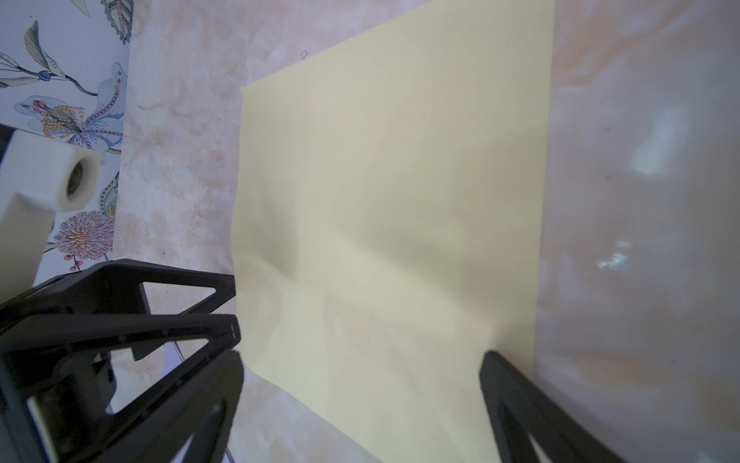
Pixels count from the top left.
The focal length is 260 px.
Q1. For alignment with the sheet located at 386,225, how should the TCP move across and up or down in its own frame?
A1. right 0.010 m; up 0.033 m

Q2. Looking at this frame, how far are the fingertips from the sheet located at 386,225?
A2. 0.057 m

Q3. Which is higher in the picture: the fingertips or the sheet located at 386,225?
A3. the sheet located at 386,225

